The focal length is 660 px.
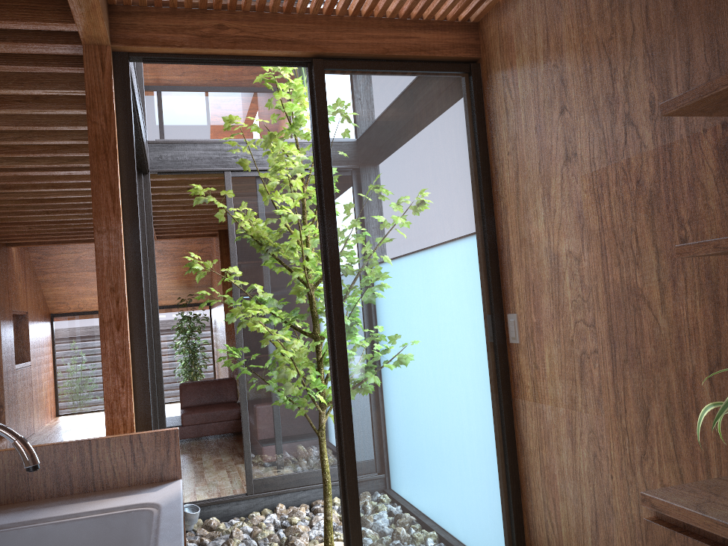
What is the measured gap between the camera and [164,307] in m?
10.6

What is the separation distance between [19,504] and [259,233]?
2.29m

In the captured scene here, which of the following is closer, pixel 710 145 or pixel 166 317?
pixel 710 145

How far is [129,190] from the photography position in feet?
8.42

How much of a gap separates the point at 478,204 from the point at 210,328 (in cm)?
844

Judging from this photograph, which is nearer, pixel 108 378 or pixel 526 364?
pixel 108 378

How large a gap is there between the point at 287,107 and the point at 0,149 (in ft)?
5.73

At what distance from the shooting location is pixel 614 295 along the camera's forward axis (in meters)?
2.17

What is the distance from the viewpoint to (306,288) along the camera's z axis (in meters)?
3.80

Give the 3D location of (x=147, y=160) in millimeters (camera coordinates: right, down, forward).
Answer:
(-1387, -717, 4253)

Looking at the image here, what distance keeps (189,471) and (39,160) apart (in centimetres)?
275

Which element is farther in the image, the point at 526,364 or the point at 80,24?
the point at 526,364

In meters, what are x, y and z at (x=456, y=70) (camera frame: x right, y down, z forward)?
(0.41, -0.90, 2.96)

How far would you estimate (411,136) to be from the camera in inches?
113

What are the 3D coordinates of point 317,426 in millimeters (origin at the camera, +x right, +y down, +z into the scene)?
(-332, 1099, 4758)

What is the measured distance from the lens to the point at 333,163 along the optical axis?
9.11 ft

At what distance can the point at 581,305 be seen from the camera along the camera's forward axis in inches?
92.6

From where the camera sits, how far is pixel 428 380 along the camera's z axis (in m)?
2.81

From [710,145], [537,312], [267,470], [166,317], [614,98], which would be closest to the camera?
[710,145]

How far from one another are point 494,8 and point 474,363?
60.0 inches

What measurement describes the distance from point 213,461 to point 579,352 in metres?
4.27

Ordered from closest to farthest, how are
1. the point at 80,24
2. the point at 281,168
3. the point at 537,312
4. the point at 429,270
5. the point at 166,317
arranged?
the point at 80,24 < the point at 537,312 < the point at 429,270 < the point at 281,168 < the point at 166,317

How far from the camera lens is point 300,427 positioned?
472 cm
